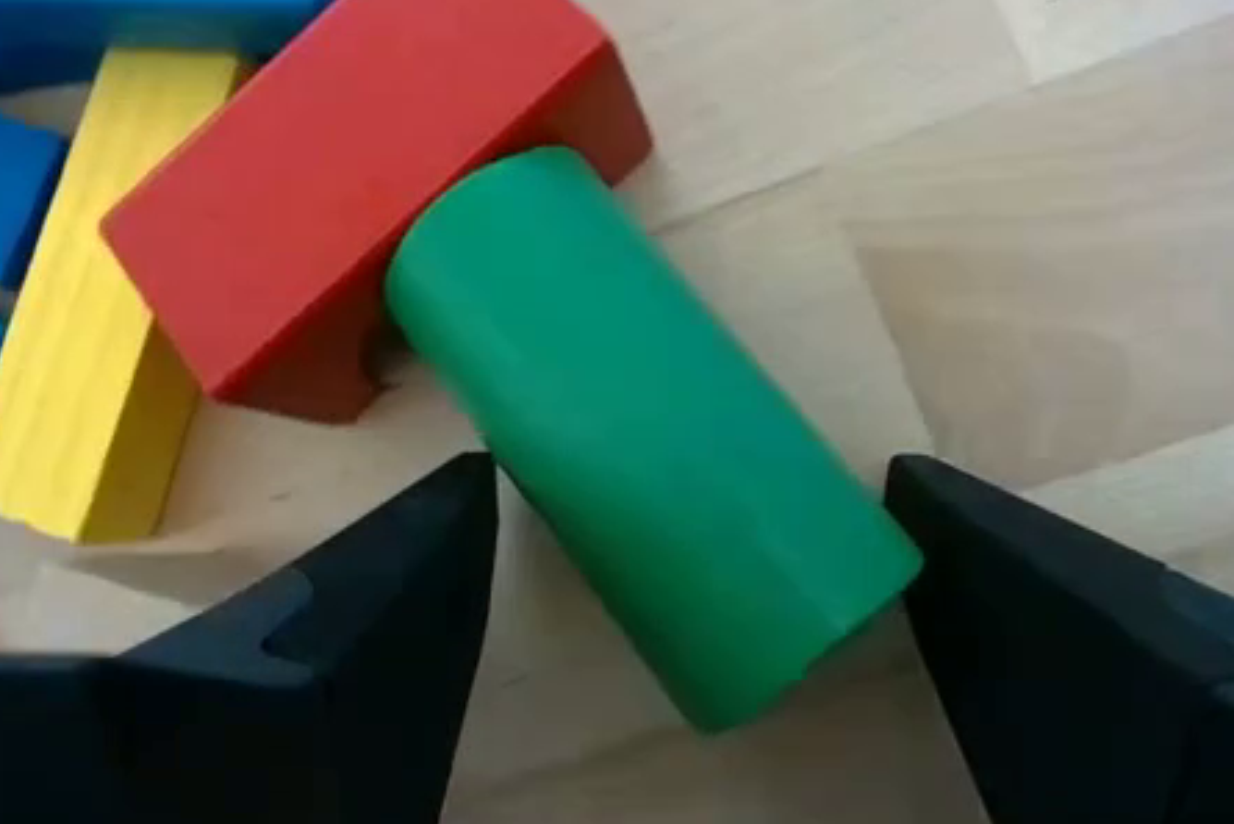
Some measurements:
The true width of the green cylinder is 27 millimeters.
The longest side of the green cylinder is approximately 59 millimeters.
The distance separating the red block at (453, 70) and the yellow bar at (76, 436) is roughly 72 millimeters.
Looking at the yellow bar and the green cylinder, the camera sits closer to the green cylinder.
